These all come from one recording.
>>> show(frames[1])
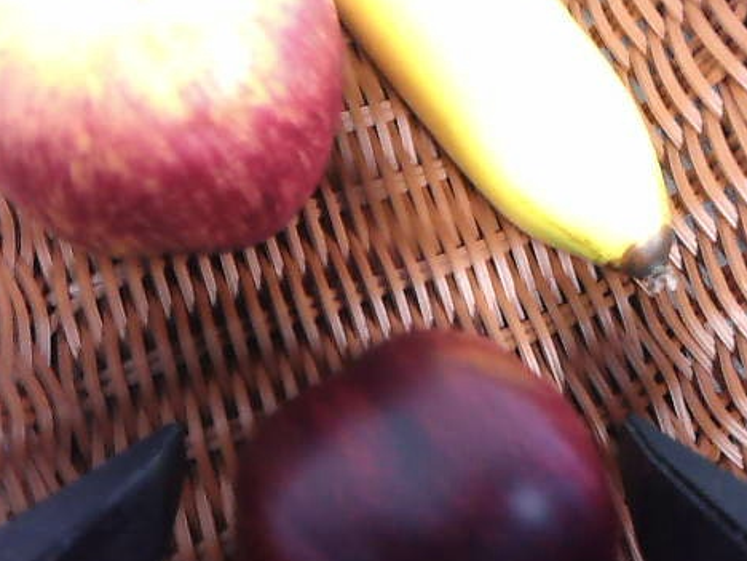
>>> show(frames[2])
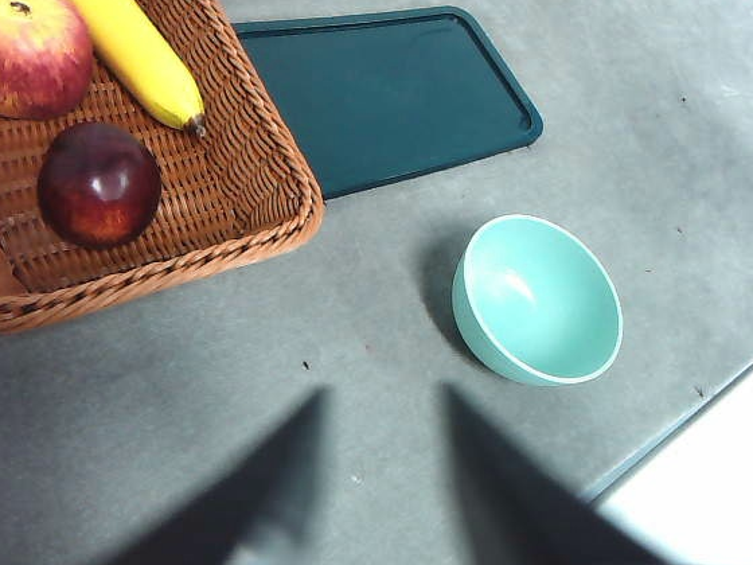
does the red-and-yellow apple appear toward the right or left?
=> left
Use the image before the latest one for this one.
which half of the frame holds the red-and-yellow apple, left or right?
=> left
